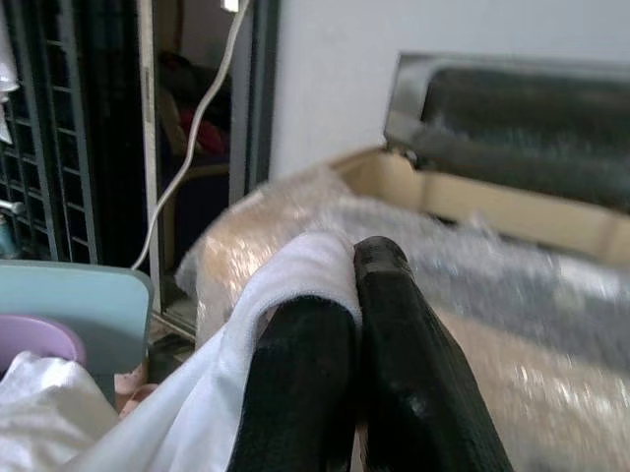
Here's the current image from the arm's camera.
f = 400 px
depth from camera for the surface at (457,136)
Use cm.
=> 63
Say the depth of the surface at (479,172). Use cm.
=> 62
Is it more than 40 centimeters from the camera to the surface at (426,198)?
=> Yes
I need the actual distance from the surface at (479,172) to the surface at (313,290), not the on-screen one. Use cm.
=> 62
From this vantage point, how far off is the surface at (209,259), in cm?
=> 42
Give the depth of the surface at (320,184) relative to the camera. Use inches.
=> 18
